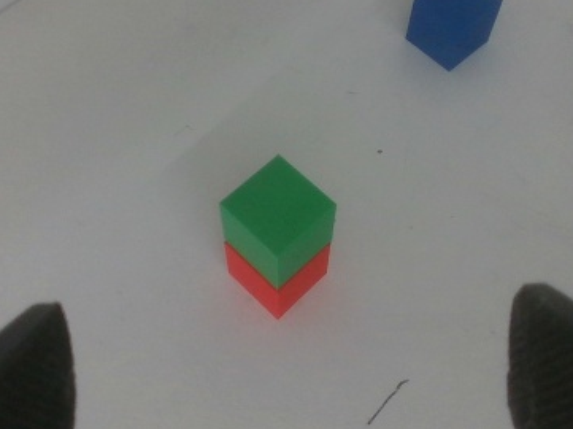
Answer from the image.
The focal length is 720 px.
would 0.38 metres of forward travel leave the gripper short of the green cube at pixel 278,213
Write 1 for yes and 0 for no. 0
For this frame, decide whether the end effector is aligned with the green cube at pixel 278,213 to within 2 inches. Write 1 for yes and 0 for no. 0
